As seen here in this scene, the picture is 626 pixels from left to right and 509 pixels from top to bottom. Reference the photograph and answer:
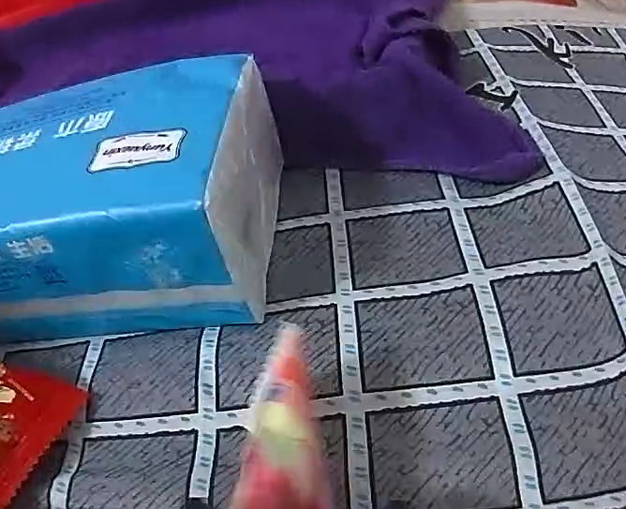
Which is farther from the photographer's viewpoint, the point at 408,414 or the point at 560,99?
the point at 560,99

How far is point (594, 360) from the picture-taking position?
0.15 m

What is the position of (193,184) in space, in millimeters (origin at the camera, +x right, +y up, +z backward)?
(-30, 18, -143)

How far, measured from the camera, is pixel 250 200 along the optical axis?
17.4 centimetres

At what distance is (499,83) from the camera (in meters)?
0.25

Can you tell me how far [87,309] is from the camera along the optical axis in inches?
6.79

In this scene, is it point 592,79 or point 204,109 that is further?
point 592,79

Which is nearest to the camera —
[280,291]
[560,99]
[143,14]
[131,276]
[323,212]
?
[131,276]

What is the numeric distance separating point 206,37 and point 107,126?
20.8 centimetres

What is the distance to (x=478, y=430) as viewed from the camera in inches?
5.53

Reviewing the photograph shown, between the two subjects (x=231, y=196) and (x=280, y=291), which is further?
(x=280, y=291)

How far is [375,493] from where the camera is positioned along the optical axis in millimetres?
133

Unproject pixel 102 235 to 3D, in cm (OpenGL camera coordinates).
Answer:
(-5.5, 0.6, -14.7)

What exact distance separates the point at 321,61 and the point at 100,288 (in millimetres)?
177

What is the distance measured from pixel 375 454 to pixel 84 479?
8.2cm

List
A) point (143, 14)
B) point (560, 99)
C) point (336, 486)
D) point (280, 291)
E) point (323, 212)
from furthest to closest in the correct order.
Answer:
point (143, 14), point (560, 99), point (323, 212), point (280, 291), point (336, 486)

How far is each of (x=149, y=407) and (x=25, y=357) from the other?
60 mm

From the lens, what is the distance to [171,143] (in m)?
0.15

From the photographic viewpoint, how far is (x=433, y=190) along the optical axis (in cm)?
21.0

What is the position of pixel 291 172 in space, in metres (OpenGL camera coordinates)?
(-0.008, 0.033, -0.232)

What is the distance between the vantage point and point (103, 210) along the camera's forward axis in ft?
0.47

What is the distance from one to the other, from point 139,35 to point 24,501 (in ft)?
1.10
